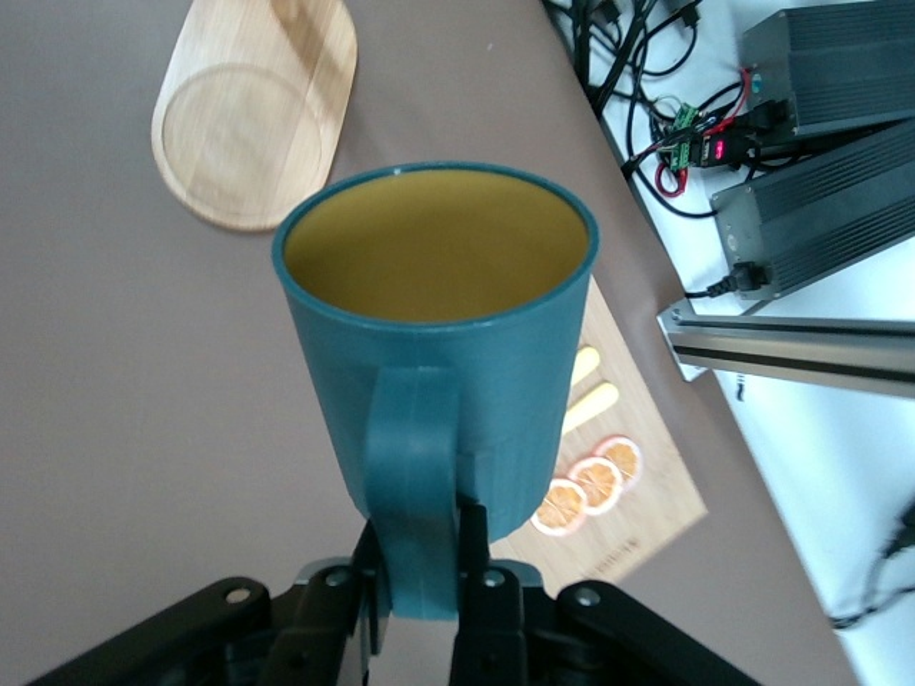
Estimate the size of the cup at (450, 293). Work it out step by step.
Physical size ≈ 11.3 cm
Endpoints: (409, 165), (524, 520)
Apparent size = √((524 − 409)² + (520 − 165)²) = 373 px
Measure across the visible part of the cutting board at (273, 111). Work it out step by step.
Physical size ≈ 13.5 cm
Endpoints: (164, 83), (339, 128)
Apparent size = √((339 − 164)² + (128 − 83)²) = 181 px
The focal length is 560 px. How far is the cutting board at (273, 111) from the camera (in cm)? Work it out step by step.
Distance = focal length × physical size / apparent size = 560 × 13.5 / 181 = 41.8 cm
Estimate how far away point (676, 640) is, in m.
0.097
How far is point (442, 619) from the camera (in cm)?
13.8
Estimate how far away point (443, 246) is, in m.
0.182
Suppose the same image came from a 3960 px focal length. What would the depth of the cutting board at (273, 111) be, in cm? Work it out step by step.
Distance = focal length × physical size / apparent size = 3960 × 13.5 / 181 = 295.4 cm
